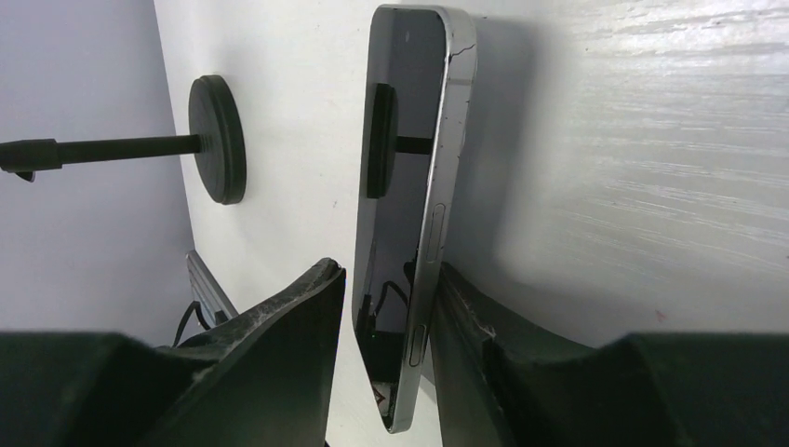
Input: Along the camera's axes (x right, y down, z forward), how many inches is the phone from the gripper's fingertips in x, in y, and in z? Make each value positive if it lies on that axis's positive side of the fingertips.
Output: (0.4, -2.6, -1.9)
